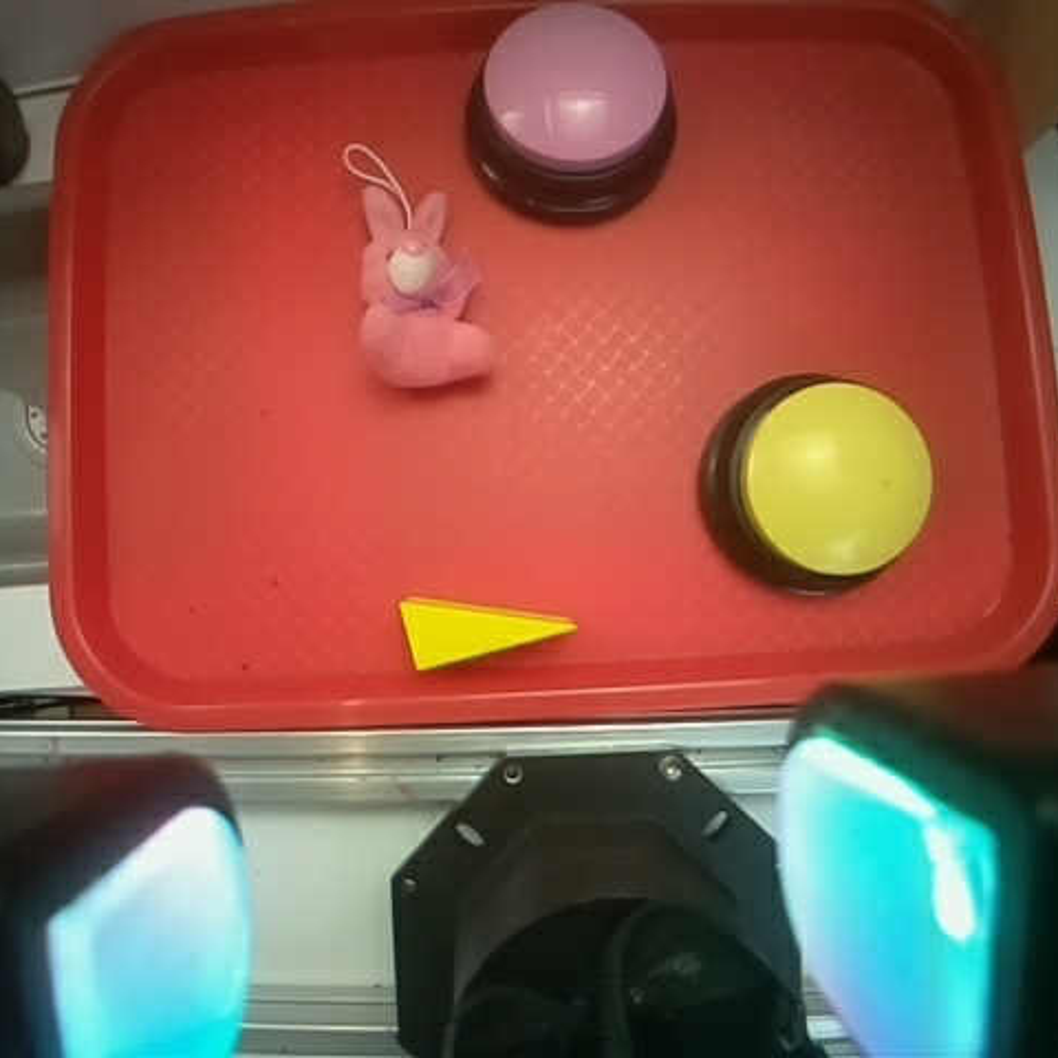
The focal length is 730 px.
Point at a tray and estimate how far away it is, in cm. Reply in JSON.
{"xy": [166, 554], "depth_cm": 29.9}
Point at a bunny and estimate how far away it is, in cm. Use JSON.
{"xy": [417, 305], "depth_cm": 28.8}
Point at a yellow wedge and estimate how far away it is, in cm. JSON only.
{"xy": [477, 631], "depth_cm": 27.7}
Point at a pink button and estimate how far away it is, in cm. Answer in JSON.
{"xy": [571, 93], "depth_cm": 28.0}
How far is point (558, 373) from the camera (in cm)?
30.6
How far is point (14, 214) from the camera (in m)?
0.315
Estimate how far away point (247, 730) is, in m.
0.288
